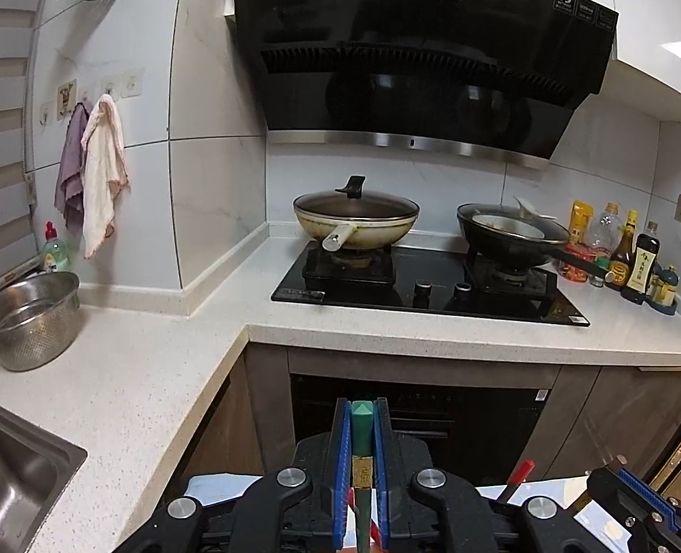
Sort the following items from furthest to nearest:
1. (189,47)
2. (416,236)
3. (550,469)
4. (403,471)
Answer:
(416,236), (550,469), (189,47), (403,471)

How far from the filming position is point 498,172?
3.492 feet

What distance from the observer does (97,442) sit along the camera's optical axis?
1.196ft

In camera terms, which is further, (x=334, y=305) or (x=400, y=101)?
(x=400, y=101)

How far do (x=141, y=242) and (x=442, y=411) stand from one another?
74.2 centimetres

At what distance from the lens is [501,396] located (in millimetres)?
702

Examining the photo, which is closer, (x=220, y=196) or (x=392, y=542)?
(x=392, y=542)

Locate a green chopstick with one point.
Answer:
(363, 524)

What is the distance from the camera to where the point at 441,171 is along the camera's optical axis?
1089 mm

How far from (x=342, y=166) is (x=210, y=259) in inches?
21.39

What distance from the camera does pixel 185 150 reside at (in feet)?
2.098

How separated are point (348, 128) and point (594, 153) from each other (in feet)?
2.825

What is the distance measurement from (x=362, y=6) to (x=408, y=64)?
216mm

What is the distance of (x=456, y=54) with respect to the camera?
0.702 meters

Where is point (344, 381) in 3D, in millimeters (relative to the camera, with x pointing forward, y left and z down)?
(727, -7, 220)

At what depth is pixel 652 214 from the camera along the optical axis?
97.3cm

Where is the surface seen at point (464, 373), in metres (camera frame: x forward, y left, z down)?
(0.683, -0.254, 0.196)

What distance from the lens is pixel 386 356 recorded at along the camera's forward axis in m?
0.684
